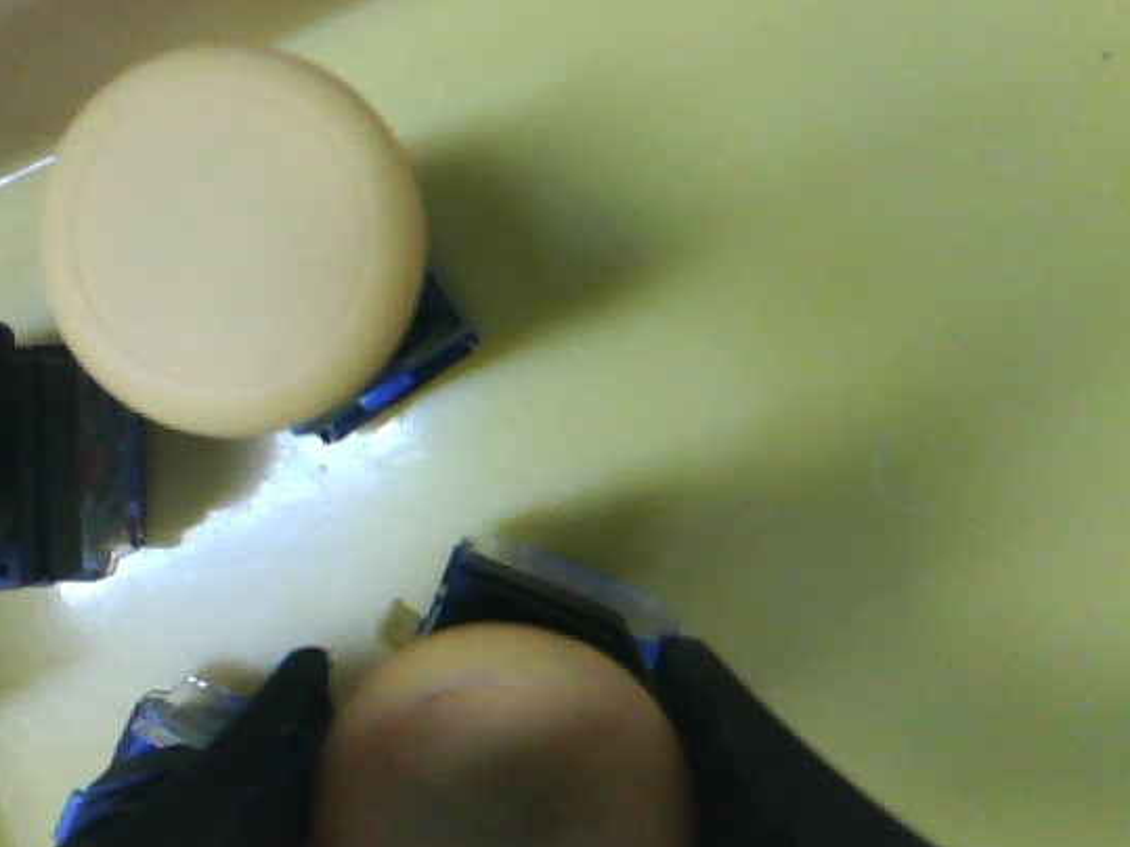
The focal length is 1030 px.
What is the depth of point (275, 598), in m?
0.182
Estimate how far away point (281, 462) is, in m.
0.181
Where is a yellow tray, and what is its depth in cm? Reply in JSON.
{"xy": [799, 242], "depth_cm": 17.6}
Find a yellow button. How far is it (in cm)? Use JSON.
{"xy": [235, 225], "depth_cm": 10.2}
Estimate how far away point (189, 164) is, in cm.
10.2
